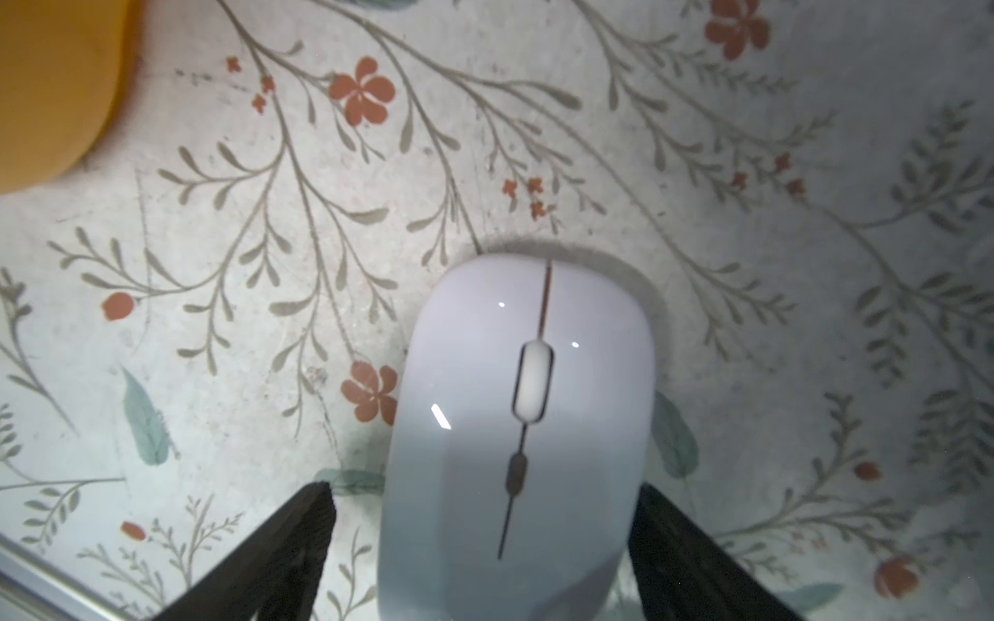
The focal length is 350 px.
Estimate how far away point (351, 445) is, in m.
0.101
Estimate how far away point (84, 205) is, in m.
0.096
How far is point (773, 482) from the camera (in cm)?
9.4
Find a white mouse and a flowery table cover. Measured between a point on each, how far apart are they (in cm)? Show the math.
White mouse: pixel (519, 445), depth ≈ 7.2 cm
Flowery table cover: pixel (743, 153), depth ≈ 8.1 cm
Offset in the image plane ≈ 8.0 cm
Depth offset = 8.1 − 7.2 = 0.9 cm
Straight-line distance = √(offset in the image plane² + depth offset²) = √(8.0² + 0.9²) = 8.1 cm
